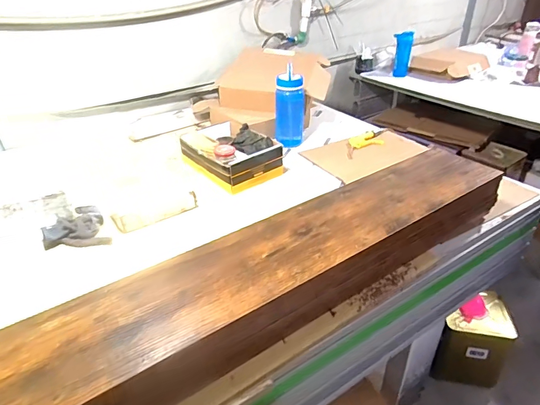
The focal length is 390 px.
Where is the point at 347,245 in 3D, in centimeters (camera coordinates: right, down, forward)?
(15.0, 8.3, 74.5)

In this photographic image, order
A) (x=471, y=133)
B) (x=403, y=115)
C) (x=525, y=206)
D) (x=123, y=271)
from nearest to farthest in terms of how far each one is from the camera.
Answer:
1. (x=123, y=271)
2. (x=525, y=206)
3. (x=471, y=133)
4. (x=403, y=115)

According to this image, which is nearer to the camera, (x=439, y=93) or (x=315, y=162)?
(x=315, y=162)

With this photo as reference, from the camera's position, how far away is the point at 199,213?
1.079 meters

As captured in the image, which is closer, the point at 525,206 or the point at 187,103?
the point at 525,206

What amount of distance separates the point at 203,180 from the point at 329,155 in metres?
0.528

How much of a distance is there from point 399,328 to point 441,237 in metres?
0.268

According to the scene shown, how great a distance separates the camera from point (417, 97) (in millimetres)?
2373

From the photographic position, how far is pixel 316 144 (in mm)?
1539

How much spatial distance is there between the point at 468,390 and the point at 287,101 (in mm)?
1376

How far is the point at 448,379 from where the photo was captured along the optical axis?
159.4cm

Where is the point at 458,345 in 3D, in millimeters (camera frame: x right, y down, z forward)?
(792, 602, 1615)

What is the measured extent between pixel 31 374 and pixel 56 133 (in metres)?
1.348

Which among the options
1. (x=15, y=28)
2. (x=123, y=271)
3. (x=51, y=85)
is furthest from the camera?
(x=51, y=85)

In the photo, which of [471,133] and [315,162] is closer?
[315,162]

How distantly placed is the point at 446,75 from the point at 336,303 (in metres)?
2.113

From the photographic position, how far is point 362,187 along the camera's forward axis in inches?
37.35

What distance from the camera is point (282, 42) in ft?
6.803

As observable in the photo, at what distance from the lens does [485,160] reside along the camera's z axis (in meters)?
2.210

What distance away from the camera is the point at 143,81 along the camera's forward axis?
1779 millimetres

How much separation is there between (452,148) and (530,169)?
1.510 feet

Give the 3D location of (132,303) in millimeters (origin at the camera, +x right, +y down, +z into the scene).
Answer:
(-224, 165, 629)

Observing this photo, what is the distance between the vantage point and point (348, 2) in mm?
2377
